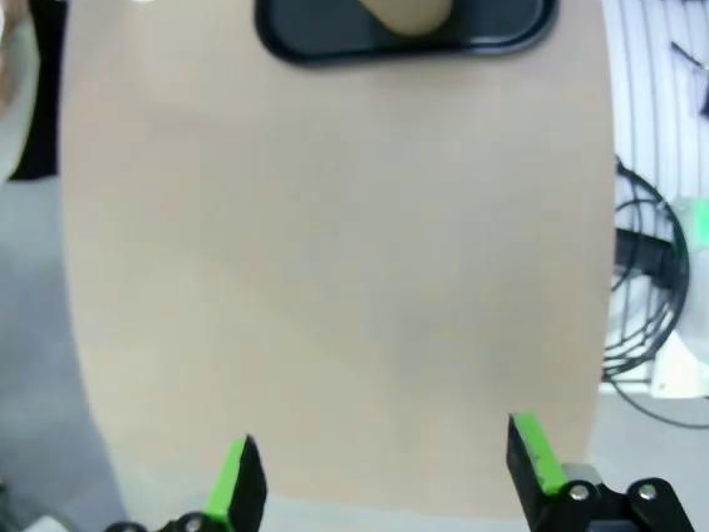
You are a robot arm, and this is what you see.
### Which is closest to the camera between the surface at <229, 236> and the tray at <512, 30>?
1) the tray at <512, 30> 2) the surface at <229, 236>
1

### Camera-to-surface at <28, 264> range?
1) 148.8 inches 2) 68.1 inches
2

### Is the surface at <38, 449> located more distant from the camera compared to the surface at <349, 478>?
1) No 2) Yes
2

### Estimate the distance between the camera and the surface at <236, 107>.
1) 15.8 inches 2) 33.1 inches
1

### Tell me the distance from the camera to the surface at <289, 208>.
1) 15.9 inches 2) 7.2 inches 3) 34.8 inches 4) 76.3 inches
1

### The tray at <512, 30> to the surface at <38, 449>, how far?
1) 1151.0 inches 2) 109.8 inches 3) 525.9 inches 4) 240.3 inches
2

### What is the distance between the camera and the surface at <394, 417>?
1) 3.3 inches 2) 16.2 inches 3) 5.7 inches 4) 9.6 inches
2

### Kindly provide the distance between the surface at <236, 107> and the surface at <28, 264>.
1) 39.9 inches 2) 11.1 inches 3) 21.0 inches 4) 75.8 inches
4

